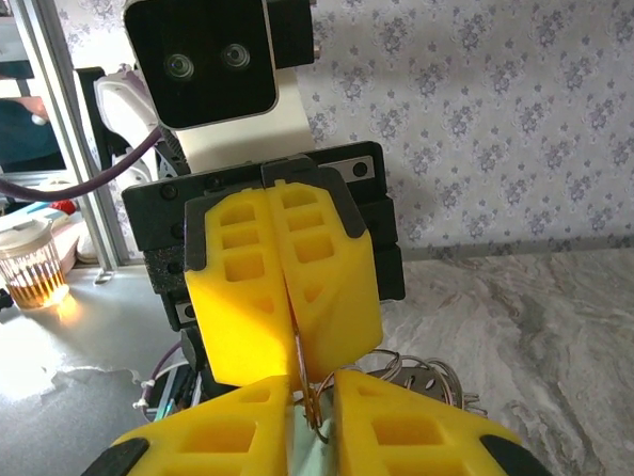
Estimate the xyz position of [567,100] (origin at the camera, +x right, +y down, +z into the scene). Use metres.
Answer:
(0.398, -0.218, 0.663)

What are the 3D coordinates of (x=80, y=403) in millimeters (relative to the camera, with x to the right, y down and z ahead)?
(-278, 195, 482)

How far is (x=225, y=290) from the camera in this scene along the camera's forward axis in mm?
100

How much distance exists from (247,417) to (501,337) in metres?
0.557

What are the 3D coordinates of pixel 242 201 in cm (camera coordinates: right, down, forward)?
(-2.3, -1.1, 12.9)

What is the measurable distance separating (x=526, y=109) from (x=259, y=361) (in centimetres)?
70.7

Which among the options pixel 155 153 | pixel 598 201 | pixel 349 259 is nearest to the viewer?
pixel 349 259

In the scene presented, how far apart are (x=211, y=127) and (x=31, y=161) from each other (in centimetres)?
133.3

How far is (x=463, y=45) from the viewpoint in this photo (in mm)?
614

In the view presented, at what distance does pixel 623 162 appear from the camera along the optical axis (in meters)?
0.721

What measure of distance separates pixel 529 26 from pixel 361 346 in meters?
0.671

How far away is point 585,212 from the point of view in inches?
30.23

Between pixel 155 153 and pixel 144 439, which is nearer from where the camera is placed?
pixel 144 439

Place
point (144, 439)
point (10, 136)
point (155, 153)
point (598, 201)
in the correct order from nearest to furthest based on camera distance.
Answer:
point (144, 439), point (155, 153), point (598, 201), point (10, 136)

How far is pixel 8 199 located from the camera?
1.021 m

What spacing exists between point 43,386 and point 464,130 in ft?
2.304

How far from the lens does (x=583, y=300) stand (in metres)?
0.616

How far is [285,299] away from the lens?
97mm

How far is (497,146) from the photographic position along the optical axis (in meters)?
0.694

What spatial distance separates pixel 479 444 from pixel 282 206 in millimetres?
82

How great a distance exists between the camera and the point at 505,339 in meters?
0.552

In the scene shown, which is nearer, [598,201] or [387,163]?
[387,163]

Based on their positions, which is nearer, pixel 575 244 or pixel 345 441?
pixel 345 441
